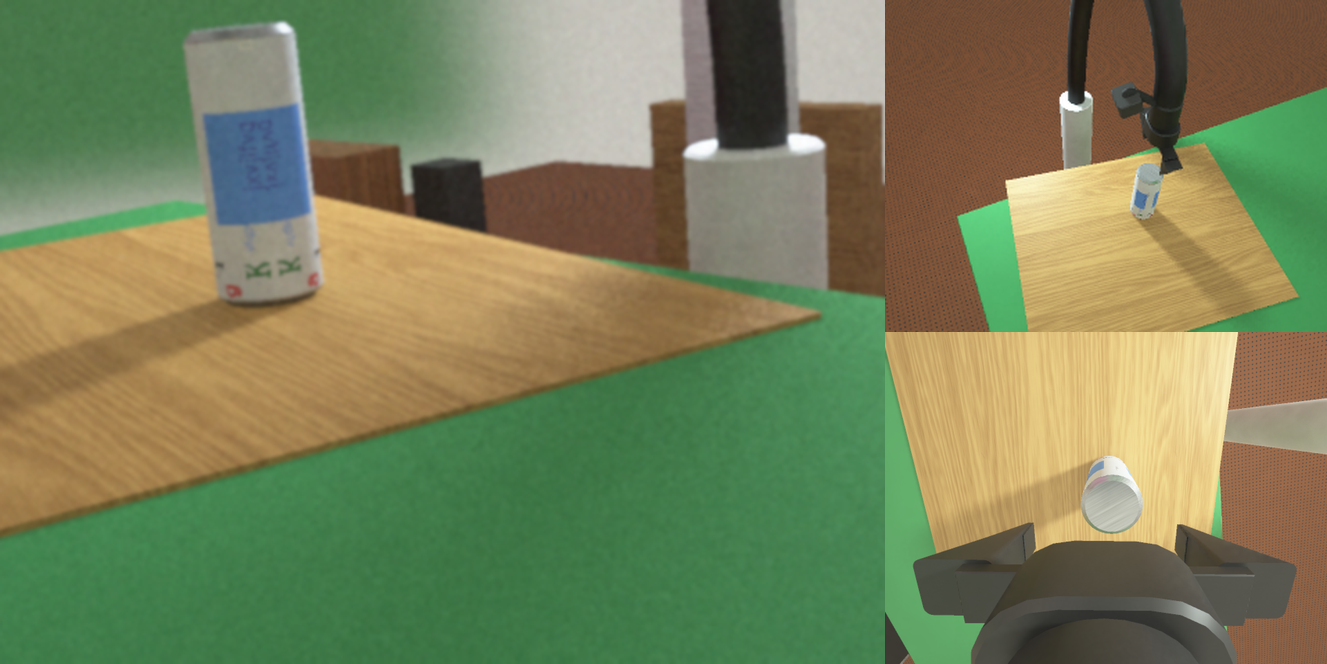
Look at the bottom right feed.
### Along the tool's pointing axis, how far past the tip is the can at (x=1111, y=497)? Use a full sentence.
In the gripper's forward direction, the gap from the tips to the can at (x=1111, y=497) measures 5.7 cm.

